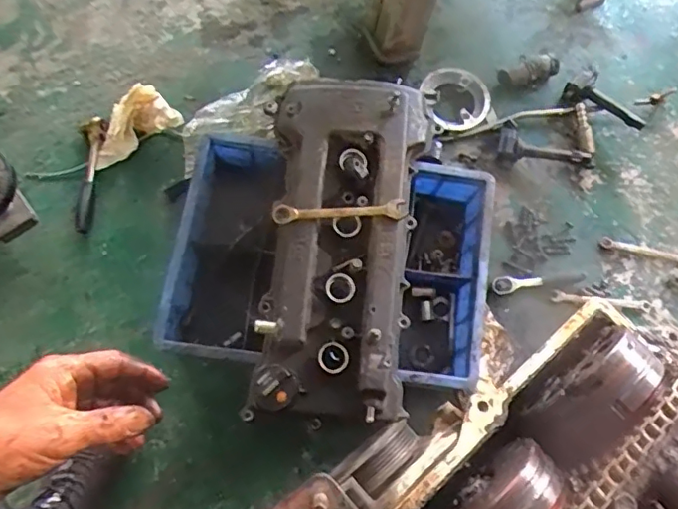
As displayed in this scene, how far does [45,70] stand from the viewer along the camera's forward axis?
37.26 inches

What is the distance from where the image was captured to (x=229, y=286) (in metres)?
0.81

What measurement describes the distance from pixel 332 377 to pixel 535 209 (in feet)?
1.50

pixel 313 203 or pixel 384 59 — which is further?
pixel 384 59

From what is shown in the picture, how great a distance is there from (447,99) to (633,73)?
338 millimetres

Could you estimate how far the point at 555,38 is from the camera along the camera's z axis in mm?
1009

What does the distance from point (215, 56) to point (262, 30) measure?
0.11 metres

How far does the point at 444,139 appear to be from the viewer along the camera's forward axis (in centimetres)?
95.0

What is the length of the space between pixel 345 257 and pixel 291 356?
0.14 meters

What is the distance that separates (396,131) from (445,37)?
1.144 feet

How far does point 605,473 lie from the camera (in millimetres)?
270

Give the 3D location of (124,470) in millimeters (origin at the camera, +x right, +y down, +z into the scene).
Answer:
(-306, 308, 815)

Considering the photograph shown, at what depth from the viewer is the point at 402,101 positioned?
0.77m

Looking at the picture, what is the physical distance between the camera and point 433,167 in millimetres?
844

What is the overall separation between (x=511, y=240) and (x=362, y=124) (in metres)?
0.34

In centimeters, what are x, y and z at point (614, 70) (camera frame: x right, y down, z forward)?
(48.7, -32.5, 100.8)

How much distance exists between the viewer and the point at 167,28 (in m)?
0.95

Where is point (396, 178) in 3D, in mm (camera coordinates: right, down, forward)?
(73, -98, 734)

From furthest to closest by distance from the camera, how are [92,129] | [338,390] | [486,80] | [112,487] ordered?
[486,80]
[92,129]
[112,487]
[338,390]

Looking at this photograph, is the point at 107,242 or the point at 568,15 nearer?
the point at 107,242

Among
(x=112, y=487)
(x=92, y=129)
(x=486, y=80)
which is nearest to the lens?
(x=112, y=487)

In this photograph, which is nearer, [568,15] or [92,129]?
[92,129]

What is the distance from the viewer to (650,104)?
96.2 centimetres
